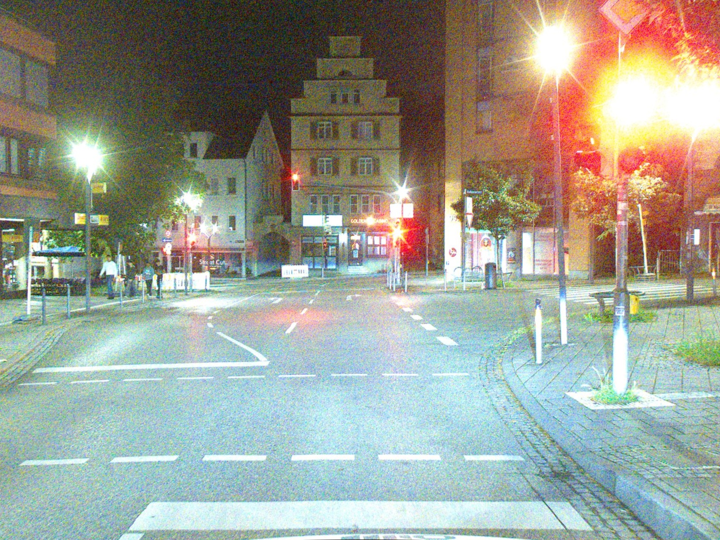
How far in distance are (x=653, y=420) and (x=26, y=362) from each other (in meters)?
10.0

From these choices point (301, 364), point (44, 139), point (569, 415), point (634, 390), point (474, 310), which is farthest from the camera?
point (44, 139)

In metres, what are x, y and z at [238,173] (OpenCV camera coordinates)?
(-10.34, -7.84, 61.88)

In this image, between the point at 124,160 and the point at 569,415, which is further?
the point at 124,160

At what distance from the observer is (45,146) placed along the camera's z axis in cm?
3046

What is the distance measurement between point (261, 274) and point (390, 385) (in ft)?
189

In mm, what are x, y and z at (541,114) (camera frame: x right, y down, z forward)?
(8467, -6908, 33925)

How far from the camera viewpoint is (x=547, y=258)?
134 ft

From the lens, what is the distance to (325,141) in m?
63.2

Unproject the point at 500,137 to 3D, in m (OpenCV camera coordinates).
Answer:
(7.74, -6.98, 40.04)

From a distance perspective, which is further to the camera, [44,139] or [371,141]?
[371,141]

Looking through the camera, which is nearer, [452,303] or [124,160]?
[452,303]

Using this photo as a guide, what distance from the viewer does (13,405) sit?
8440 mm

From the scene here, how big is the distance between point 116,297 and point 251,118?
36.3 meters

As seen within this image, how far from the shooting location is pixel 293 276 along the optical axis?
200ft

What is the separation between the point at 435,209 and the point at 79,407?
62.3m

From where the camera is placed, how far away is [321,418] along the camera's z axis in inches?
287

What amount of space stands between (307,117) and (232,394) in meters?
56.2

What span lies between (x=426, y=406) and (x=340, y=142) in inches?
2221

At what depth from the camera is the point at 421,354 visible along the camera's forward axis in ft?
39.5

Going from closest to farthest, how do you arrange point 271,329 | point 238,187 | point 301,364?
1. point 301,364
2. point 271,329
3. point 238,187

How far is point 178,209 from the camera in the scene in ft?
116

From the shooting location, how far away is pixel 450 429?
6804 millimetres
